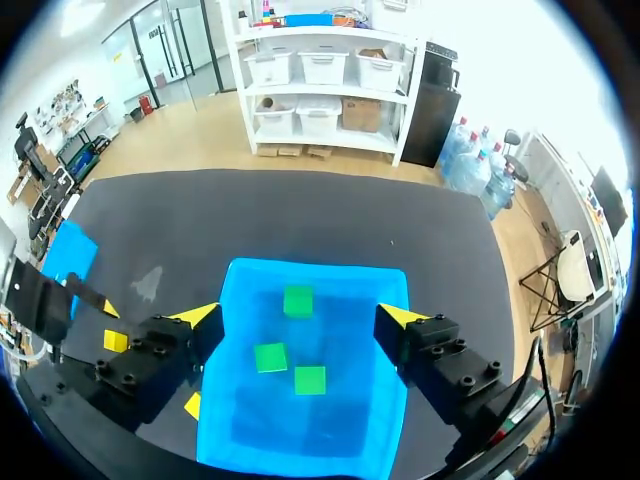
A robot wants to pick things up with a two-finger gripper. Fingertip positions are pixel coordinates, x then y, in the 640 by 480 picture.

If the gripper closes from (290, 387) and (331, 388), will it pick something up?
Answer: Yes

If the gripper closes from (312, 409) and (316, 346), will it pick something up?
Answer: Yes

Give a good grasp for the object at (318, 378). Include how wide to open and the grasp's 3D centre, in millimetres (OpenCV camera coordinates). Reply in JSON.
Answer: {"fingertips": [[309, 344], [316, 410]], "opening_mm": 76, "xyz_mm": [6, 149, 180]}

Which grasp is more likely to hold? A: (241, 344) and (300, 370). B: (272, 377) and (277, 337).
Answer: B

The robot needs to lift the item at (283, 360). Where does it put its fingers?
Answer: [[270, 339], [276, 376]]

